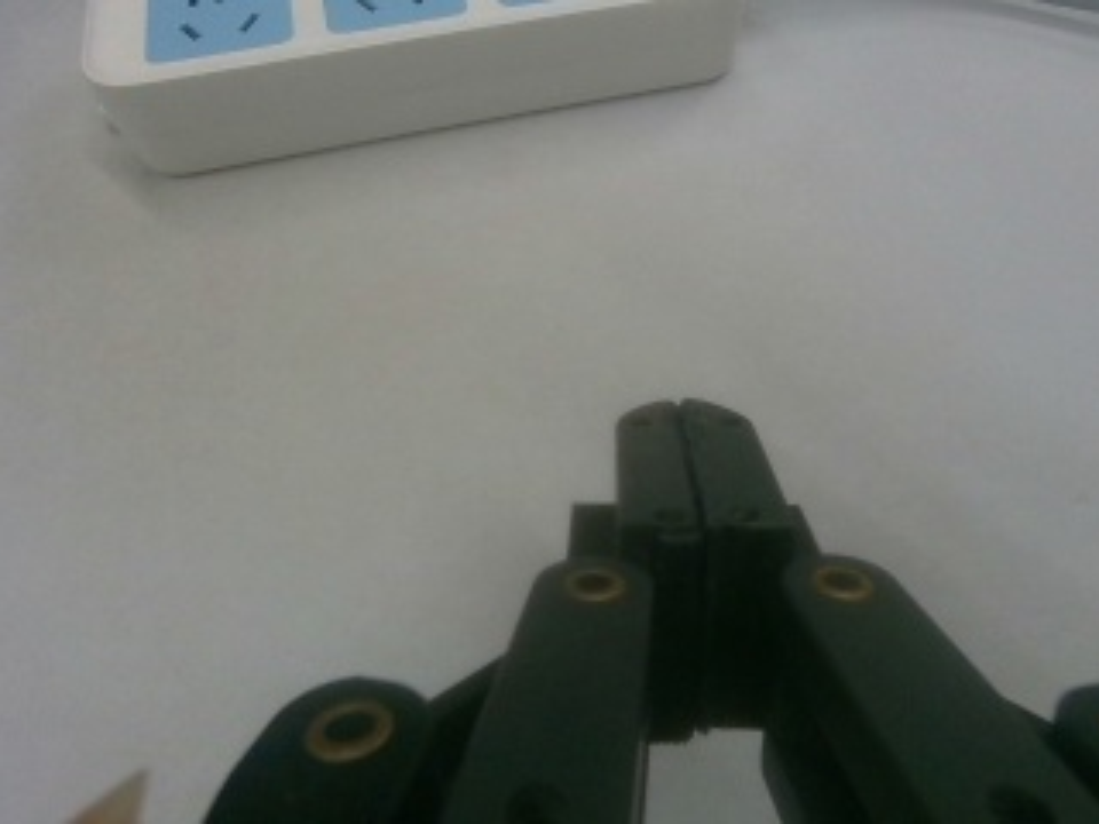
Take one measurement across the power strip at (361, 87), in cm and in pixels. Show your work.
Actual span ≈ 14.5 cm
Edge pixels: (94, 87), (674, 87)
Span in the image = 674 - 94 = 580 px
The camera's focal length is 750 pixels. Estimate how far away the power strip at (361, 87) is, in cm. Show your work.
Depth = focal length * actual span / span in the image = 750 * 14.5 / 580 = 18.8 cm
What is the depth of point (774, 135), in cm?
20.6
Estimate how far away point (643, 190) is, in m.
0.20
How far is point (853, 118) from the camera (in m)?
0.21
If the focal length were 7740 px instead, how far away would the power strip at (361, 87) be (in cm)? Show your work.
Depth = focal length * actual span / span in the image = 7740 * 14.5 / 580 = 193.5 cm
